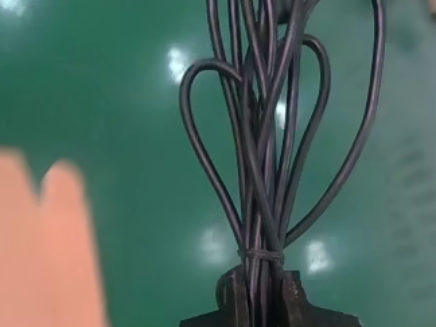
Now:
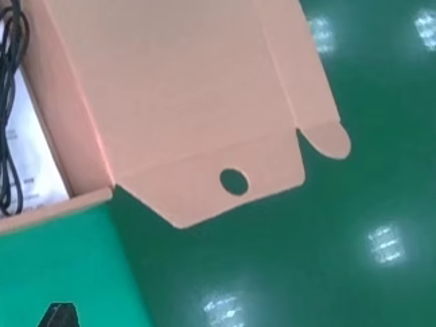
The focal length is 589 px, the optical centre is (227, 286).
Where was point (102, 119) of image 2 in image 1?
out of view
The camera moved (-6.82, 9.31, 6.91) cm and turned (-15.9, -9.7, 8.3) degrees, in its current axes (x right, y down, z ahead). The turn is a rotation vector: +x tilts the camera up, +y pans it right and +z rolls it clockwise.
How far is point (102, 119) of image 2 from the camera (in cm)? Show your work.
In image 1: out of view, so can't triangulate
Depth ≈ 41.6 cm
